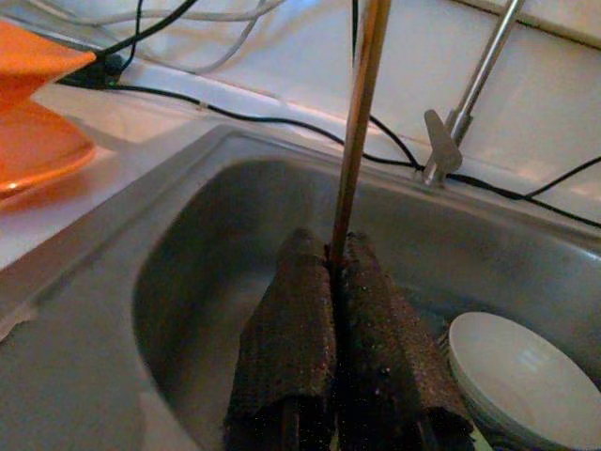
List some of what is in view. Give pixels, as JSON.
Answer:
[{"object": "chopstick", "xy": [359, 113]}]

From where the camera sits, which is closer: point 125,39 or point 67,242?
point 67,242

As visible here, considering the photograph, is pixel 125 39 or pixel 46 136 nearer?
pixel 46 136

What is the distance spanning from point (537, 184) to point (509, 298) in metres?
0.17

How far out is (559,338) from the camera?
0.45 meters

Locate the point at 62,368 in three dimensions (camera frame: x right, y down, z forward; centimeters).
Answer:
(-6.9, 4.3, 10.8)

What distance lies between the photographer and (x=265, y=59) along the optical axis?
1.541 feet

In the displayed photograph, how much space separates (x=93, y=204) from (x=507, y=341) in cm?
45.6

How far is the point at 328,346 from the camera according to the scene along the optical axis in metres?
0.06

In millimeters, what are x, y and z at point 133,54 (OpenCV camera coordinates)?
(-198, -200, 446)

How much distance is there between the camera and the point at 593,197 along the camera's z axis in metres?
0.53

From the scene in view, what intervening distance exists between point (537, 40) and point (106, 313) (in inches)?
21.05

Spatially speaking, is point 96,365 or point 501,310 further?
point 501,310

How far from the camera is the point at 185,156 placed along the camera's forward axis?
1.040 ft

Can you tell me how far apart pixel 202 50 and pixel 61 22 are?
16.8 centimetres

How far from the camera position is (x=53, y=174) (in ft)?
0.59

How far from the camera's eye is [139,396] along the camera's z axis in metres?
0.11

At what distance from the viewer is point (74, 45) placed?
438 mm
